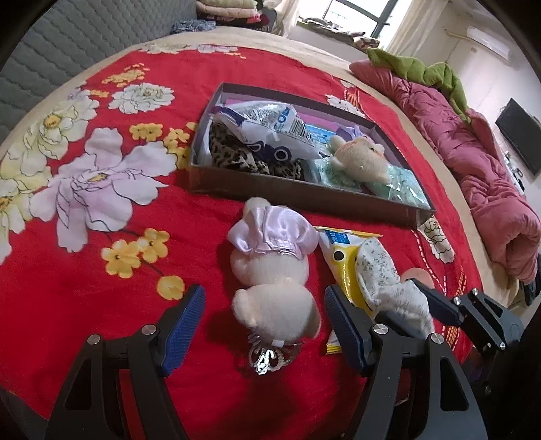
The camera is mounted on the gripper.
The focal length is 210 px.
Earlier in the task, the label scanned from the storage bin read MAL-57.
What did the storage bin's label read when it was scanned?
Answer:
It read MAL-57.
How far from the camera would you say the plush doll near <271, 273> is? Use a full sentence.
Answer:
In camera coordinates, the plush doll near <271, 273> has a depth of 5 in.
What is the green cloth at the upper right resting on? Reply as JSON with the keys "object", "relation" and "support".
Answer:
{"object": "green cloth", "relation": "on", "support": "crumpled pink bedding"}
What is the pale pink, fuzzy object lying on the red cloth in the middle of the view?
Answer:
It looks like a soft plush toy lying on the cloth.
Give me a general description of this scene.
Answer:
A red cloth with a large flower pattern covers a surface that holds an open container of packets and soft items, with more things lying in front of it. Black gripper parts reach in from the bottom and right edges. Behind are folded fabrics, crumpled bedding and a bright window.
